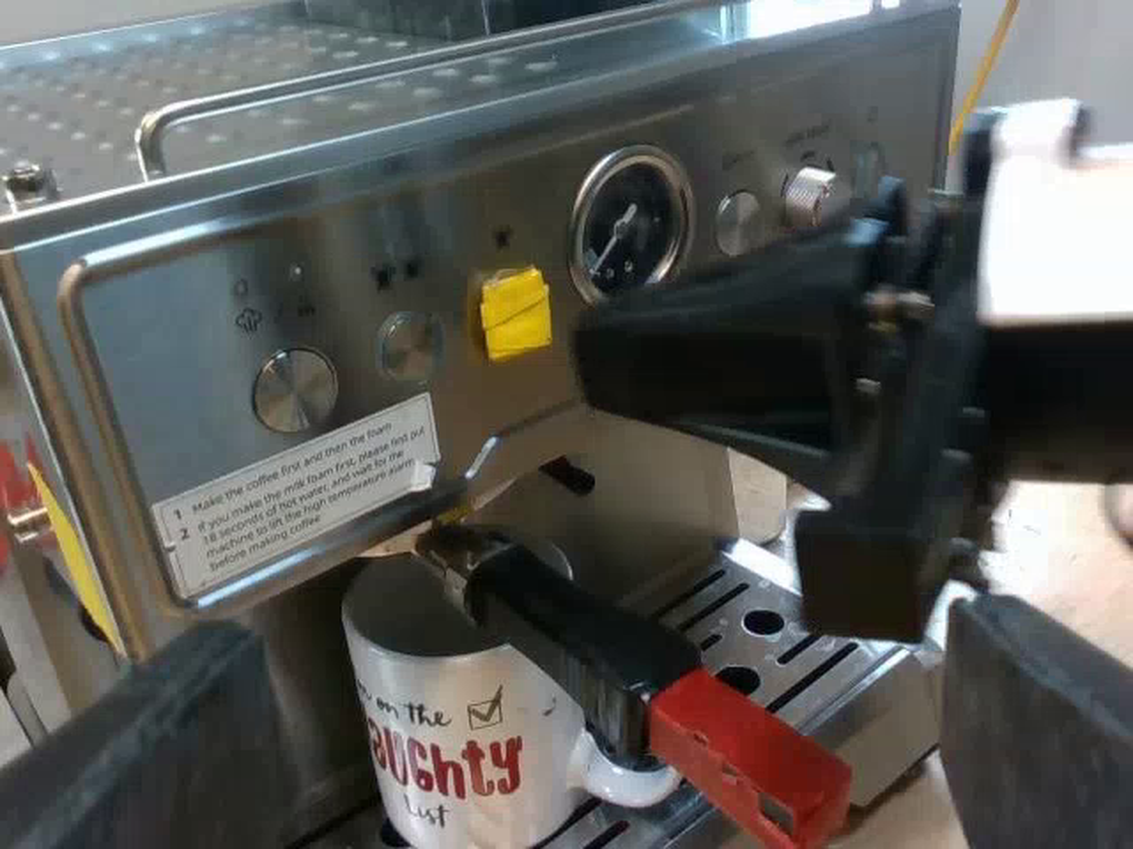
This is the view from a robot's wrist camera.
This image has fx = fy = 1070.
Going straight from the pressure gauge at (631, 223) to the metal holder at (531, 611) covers 10.8 centimetres.
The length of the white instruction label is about 6.8 centimetres.
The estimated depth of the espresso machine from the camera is 21.6 centimetres.
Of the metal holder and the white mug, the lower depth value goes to the metal holder.
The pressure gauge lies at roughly 29.1 centimetres from the camera.
